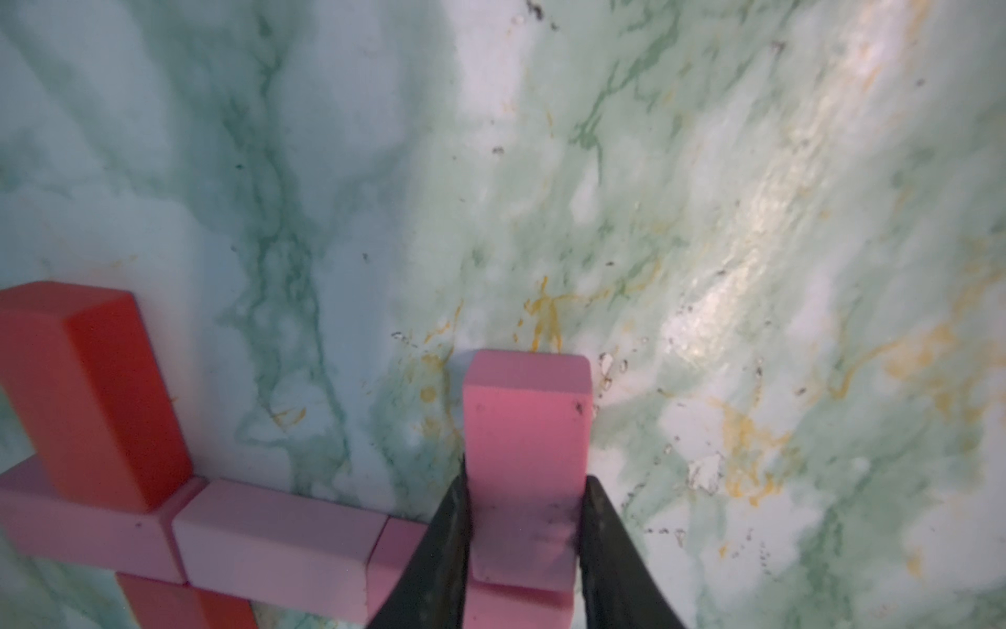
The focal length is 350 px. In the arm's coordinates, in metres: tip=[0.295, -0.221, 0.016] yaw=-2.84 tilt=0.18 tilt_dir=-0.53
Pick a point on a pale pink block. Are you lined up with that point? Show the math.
Pale pink block: pixel (281, 549)
Going straight down, the gripper lands at: (520, 495)
Offset right in the picture ~ -0.069 m
Offset up in the picture ~ -0.019 m
Picture right, in the arm's axes = (cos(yaw), sin(yaw)) = (cos(-2.84), sin(-2.84)) = (-0.955, -0.297)
Picture up, in the arm's axes = (-sin(yaw), cos(yaw)) = (0.297, -0.955)
Move = offset right * picture right + offset up * picture up = -0.069 * (-0.955, -0.297) + (-0.019) * (0.297, -0.955) = (0.060, 0.039) m
New position = tip + move = (0.295, -0.221) + (0.060, 0.039) = (0.355, -0.182) m
Distance to move = sqrt(0.060**2 + 0.039**2) = 0.072 m
Lined up (within 0.02 m)? 0.072 >= 0.02, so no
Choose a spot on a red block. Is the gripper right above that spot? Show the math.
Red block: pixel (169, 606)
Going straight down, the gripper lands at: (520, 495)
Offset right in the picture ~ -0.116 m
Offset up in the picture ~ -0.051 m
Picture right, in the arm's axes = (cos(yaw), sin(yaw)) = (cos(-2.84), sin(-2.84)) = (-0.955, -0.297)
Picture up, in the arm's axes = (-sin(yaw), cos(yaw)) = (0.297, -0.955)
Move = offset right * picture right + offset up * picture up = -0.116 * (-0.955, -0.297) + (-0.051) * (0.297, -0.955) = (0.096, 0.083) m
New position = tip + move = (0.295, -0.221) + (0.096, 0.083) = (0.391, -0.138) m
Distance to move = sqrt(0.096**2 + 0.083**2) = 0.127 m
Lined up (within 0.02 m)? 0.127 >= 0.02, so no
